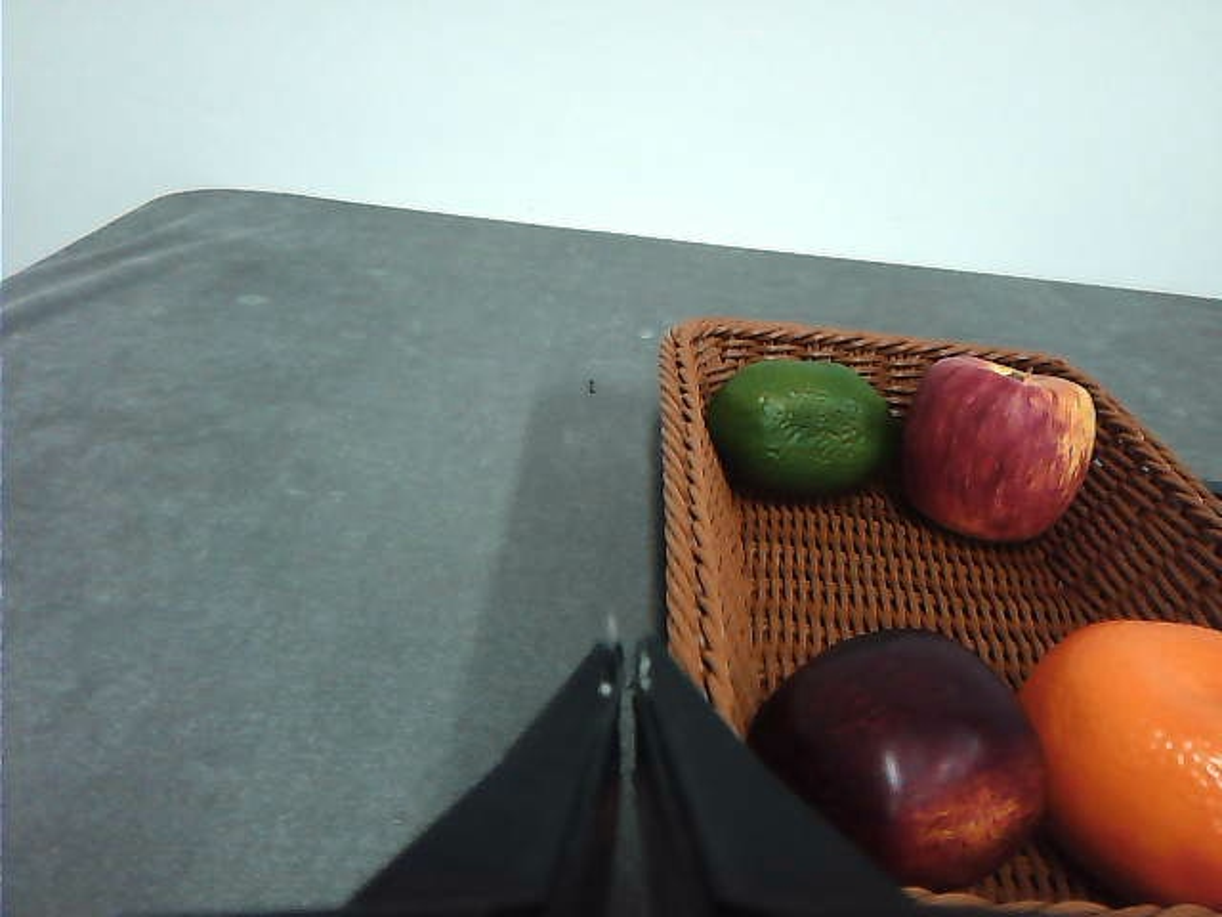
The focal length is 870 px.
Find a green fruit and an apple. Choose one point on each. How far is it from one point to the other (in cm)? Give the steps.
Green fruit: pixel (799, 428), depth: about 34.9 cm
Apple: pixel (999, 438), depth: about 32.8 cm
Gap in the image plane: about 7.2 cm
Depth gap = 34.9 - 32.8 = 2.1 cm
Distance = sqrt(gap in the image plane^2 + depth gap^2) = sqrt(7.2^2 + 2.1^2) = 7.5 cm
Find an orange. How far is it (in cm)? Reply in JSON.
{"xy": [1121, 702], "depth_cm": 21.7}
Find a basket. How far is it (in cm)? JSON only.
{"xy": [774, 581], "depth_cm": 32.6}
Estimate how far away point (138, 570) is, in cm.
30.9
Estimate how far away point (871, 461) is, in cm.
36.1
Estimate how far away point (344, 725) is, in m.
0.26
